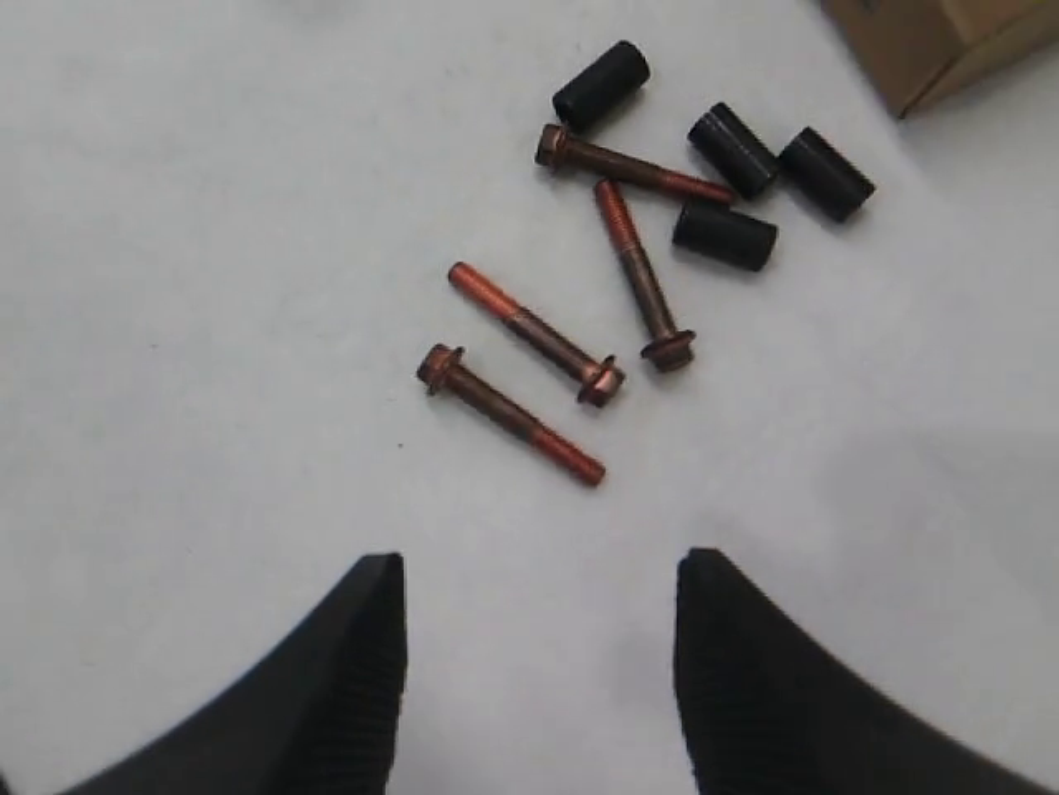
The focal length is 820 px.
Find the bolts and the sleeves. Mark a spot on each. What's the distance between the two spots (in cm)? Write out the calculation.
Bolts: pixel (515, 419), depth ≈ 28.3 cm
Sleeves: pixel (727, 234), depth ≈ 29.1 cm
Difference in the image plane ≈ 9.9 cm
Depth difference = 29.1 - 28.3 = 0.8 cm
Straight-line distance = √(difference in the image plane² + depth difference²) = √(9.9² + 0.8²) = 9.9 cm
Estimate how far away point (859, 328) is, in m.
0.302
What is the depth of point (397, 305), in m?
0.300
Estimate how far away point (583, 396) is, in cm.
28.3
